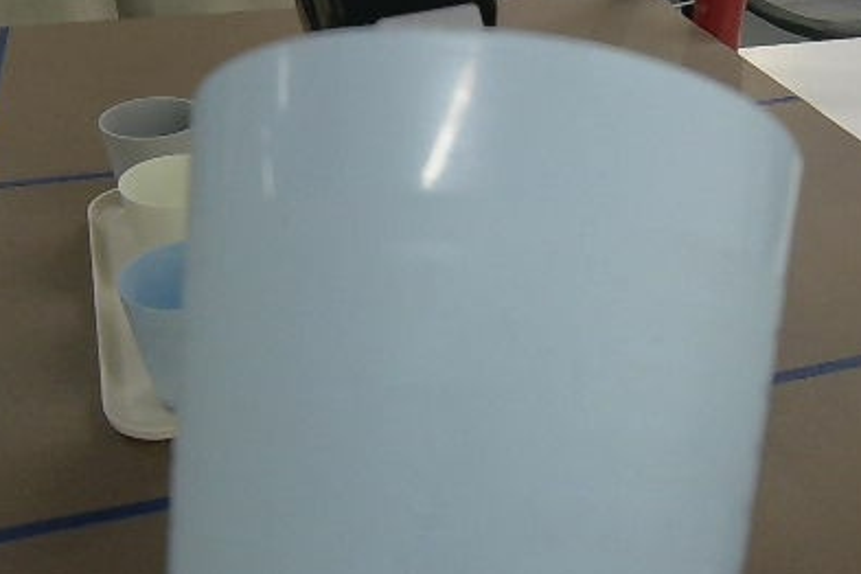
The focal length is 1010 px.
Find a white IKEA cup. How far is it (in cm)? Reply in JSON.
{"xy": [489, 253], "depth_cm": 10.8}
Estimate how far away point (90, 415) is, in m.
0.61
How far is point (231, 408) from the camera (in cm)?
12.2
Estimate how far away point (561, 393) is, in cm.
11.0
